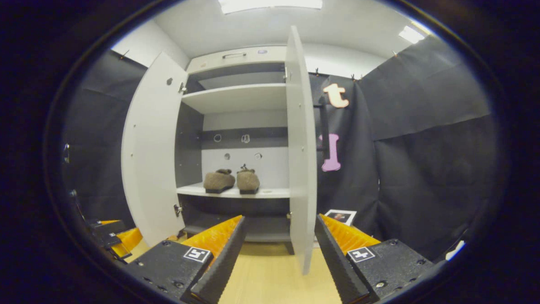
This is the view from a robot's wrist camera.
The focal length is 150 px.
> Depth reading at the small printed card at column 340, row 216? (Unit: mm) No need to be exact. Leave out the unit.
653
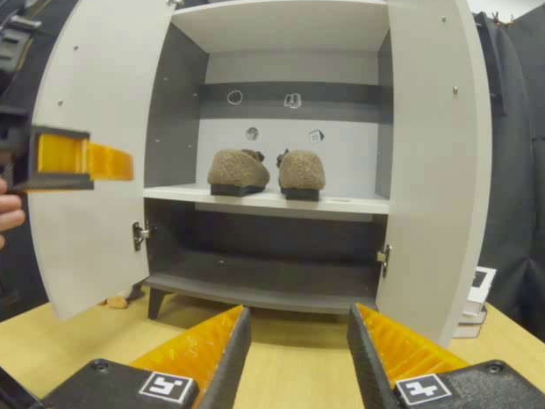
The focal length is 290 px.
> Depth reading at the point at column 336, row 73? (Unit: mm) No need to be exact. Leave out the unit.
659
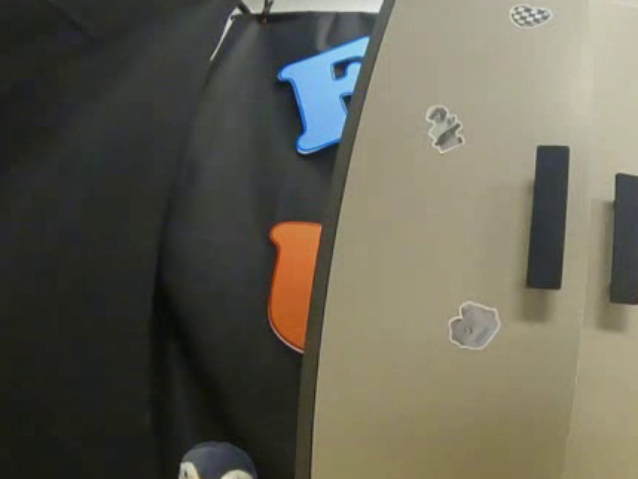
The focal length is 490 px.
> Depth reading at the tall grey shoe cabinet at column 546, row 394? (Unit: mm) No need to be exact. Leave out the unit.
323
